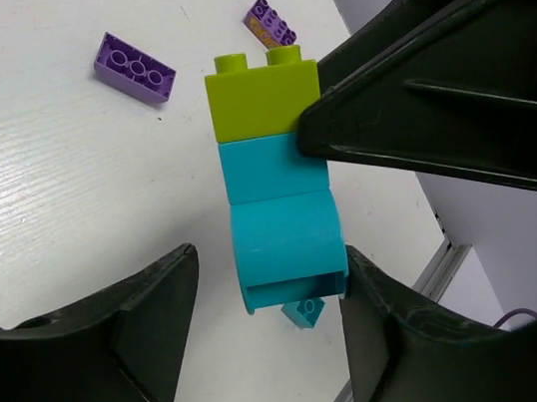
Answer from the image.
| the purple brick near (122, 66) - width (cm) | 3.8 |
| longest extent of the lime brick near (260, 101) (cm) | 3.1 |
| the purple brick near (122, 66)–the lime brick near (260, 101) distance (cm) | 25.6 |
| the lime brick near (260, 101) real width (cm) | 1.9 |
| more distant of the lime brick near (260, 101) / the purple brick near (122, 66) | purple brick |
